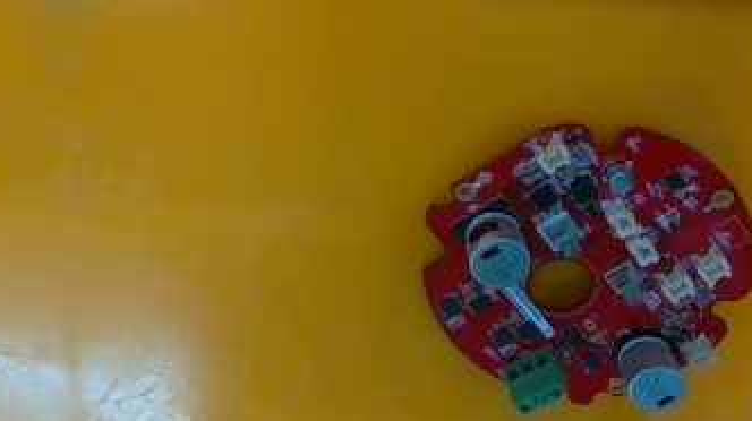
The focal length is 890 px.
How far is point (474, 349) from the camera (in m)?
0.27
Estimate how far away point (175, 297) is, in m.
0.27
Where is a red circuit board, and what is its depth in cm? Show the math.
Position in the image: (685, 241)
Endpoints: (434, 309), (744, 208)
Apparent size = √((744 - 434)² + (309 - 208)²) = 326 px
Real size ≈ 9.0 cm
Distance = focal length × real size / apparent size = 890 × 9.0 / 326 = 24.6 cm
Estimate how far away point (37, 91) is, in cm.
24.4
